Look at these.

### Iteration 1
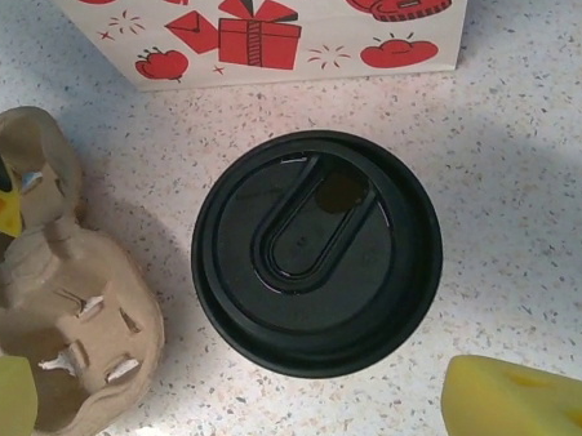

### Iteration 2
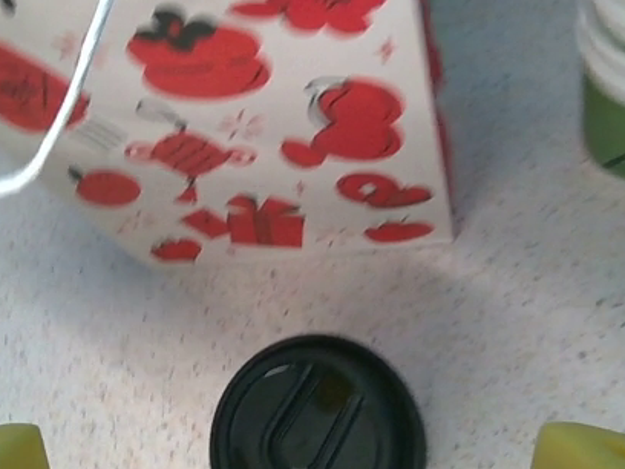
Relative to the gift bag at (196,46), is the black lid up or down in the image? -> down
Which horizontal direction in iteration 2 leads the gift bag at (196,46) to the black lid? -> right
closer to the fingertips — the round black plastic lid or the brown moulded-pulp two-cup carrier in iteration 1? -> round black plastic lid
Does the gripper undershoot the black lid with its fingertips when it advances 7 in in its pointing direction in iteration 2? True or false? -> False
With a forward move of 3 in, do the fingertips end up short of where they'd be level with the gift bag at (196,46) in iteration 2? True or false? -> True
